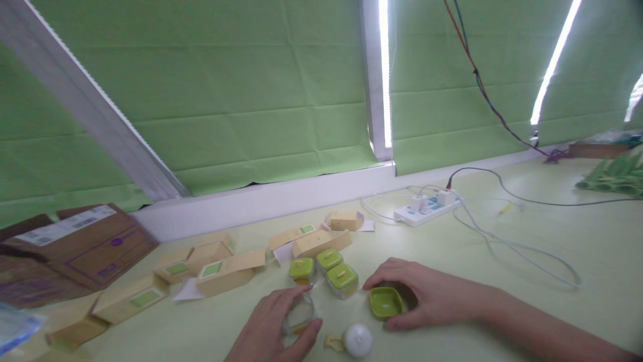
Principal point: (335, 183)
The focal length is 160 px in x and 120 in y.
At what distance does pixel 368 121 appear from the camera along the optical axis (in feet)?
2.029

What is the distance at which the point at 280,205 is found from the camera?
0.548 m

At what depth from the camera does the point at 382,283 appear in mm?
280

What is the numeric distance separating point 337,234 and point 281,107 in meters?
0.530

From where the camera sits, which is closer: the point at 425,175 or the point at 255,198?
the point at 255,198

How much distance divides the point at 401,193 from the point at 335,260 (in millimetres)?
435

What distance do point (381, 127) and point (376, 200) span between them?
1.203 ft

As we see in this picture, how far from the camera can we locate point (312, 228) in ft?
1.345

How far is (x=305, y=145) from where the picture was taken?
1.974ft

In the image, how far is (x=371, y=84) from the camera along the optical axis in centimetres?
54.6

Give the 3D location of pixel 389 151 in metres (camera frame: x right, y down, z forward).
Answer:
(0.221, -0.172, 0.668)

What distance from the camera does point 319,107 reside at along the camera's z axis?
0.556m

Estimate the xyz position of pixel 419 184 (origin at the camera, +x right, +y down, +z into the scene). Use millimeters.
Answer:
(353, 9, 687)

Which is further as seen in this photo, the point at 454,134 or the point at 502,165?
the point at 502,165

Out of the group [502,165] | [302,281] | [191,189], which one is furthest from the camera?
[502,165]

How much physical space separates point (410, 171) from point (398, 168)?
6.5cm

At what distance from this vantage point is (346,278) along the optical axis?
0.865 ft

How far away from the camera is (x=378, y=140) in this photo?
0.641 m

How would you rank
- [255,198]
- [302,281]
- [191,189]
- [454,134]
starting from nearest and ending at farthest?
1. [302,281]
2. [255,198]
3. [191,189]
4. [454,134]

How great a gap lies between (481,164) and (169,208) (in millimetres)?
1232

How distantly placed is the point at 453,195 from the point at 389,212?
0.193 metres

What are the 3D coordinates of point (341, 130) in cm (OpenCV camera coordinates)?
(2.5, -26.0, 61.3)

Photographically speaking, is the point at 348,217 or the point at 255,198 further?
the point at 255,198
